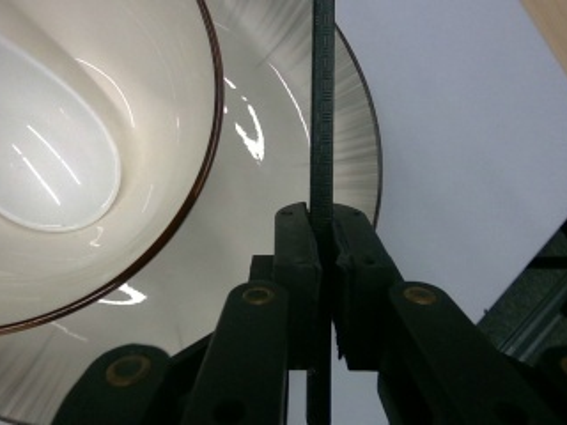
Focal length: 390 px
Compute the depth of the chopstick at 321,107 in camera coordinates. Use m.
0.086 metres
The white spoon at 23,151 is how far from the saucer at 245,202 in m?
0.079 metres
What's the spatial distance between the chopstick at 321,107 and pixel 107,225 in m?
0.090 metres
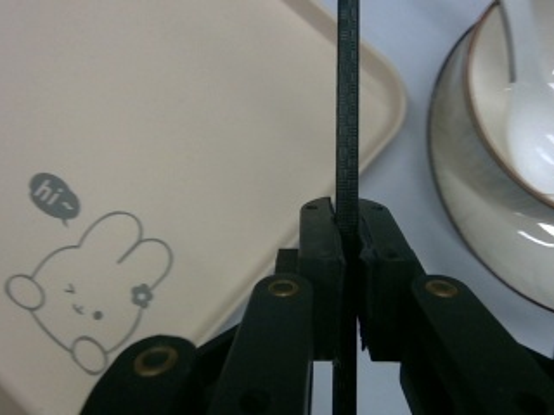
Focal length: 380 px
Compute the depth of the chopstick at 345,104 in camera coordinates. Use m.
0.087 metres
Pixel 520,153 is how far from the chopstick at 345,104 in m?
0.141 metres
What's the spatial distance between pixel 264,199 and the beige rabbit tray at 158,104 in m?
0.082 metres
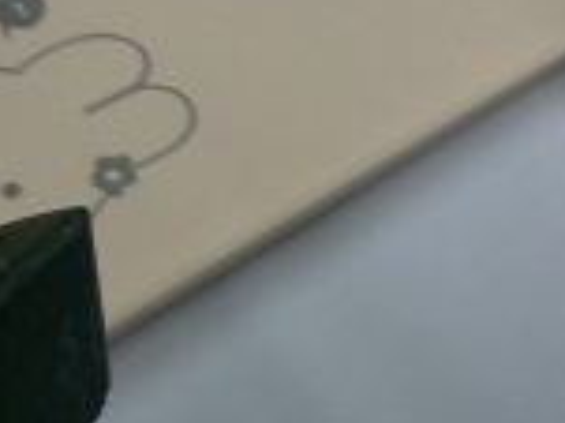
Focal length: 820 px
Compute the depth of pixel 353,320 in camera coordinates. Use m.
0.194 metres
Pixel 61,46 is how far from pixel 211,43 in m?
0.040 metres
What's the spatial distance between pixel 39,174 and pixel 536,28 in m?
0.147 metres
